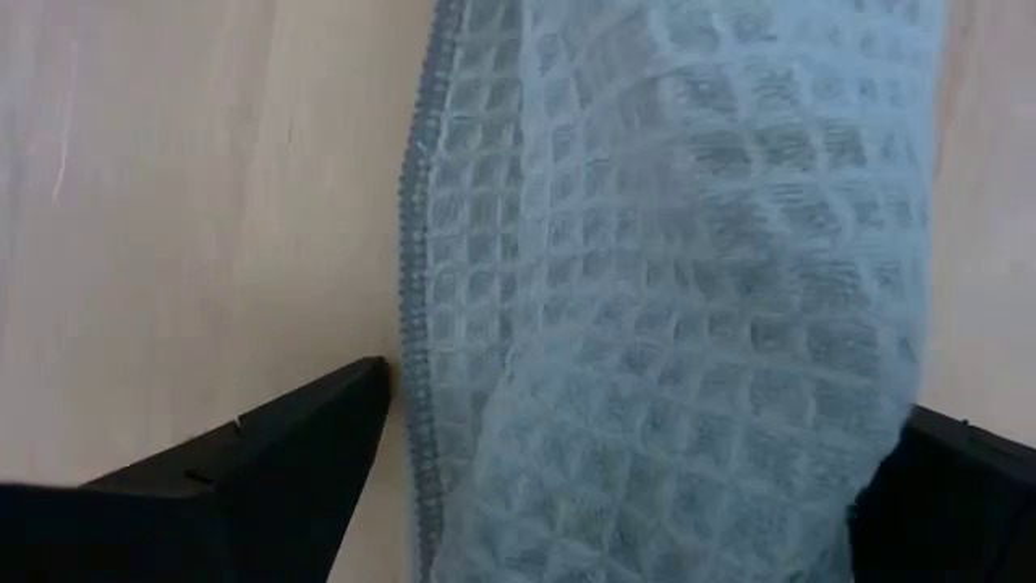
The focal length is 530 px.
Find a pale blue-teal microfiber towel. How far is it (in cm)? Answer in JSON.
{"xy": [667, 172], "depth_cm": 7.2}
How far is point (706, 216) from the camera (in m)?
0.07
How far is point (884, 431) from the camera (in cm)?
6.6
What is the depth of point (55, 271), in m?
0.11
